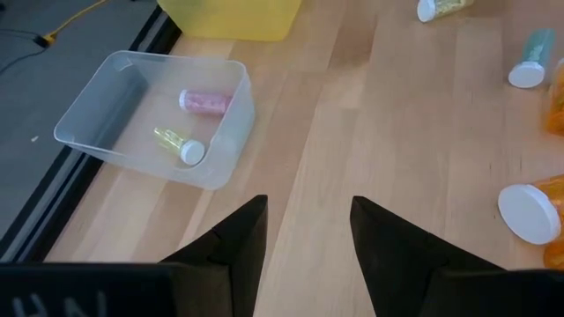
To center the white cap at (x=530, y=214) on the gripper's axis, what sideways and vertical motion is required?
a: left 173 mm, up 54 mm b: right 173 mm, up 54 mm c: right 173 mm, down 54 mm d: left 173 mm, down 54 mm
c: right 173 mm, down 54 mm
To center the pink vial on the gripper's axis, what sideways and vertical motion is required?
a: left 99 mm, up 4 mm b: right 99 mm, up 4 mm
a: left 99 mm, up 4 mm
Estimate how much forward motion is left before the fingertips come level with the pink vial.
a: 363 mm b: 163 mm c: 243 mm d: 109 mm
c: 243 mm
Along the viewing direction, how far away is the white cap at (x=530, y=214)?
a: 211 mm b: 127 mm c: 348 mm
a: 211 mm
